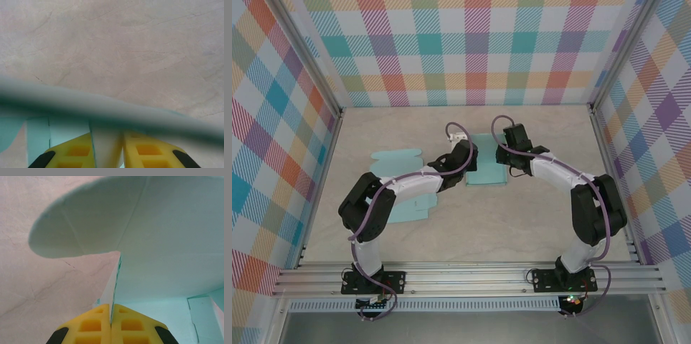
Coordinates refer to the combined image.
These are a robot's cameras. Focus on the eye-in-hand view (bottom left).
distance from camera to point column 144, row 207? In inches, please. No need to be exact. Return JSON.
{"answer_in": 3}
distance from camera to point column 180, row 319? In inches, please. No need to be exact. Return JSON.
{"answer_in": 8}
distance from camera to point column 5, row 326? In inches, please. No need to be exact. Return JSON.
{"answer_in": 7}
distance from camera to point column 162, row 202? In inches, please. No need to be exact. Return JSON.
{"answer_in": 3}
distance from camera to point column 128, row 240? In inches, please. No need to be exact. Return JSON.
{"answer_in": 3}
